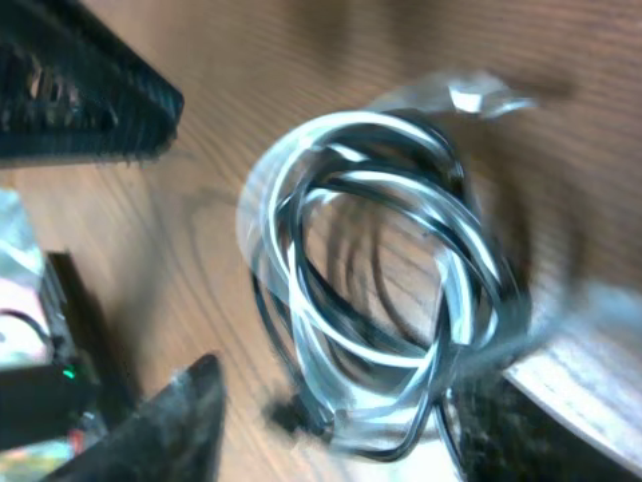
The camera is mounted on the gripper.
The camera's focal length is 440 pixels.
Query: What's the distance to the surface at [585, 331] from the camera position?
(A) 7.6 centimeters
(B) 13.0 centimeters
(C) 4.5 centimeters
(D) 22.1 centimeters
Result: (B) 13.0 centimeters
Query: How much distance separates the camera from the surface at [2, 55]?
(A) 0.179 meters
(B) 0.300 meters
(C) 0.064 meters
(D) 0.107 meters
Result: (D) 0.107 meters
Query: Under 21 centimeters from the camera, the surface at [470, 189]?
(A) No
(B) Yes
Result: (B) Yes
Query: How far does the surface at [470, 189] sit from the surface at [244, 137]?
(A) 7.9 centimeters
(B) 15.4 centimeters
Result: (B) 15.4 centimeters
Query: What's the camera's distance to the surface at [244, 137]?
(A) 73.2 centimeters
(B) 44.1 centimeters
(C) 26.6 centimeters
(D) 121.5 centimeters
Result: (C) 26.6 centimeters
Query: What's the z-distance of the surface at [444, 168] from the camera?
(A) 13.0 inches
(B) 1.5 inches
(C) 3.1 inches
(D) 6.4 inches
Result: (D) 6.4 inches
